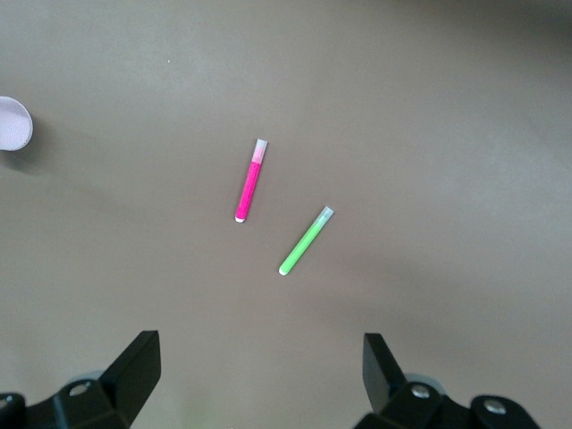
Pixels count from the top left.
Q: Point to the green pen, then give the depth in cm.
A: (305, 240), 55 cm
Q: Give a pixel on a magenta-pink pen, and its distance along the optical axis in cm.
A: (249, 182), 54 cm
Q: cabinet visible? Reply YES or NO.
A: NO
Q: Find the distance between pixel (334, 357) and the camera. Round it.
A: 60 cm
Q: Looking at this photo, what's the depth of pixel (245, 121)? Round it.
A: 53 cm
